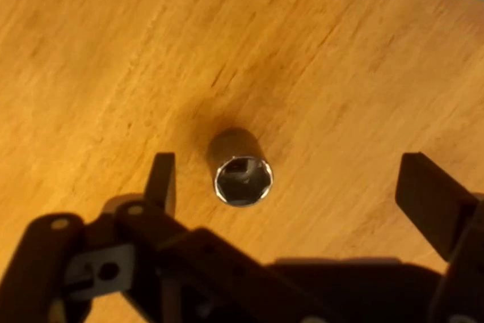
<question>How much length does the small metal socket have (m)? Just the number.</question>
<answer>0.036</answer>
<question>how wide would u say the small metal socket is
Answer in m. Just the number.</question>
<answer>0.024</answer>
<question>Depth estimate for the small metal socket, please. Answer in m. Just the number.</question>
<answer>0.185</answer>
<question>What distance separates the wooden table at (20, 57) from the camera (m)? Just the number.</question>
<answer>0.177</answer>
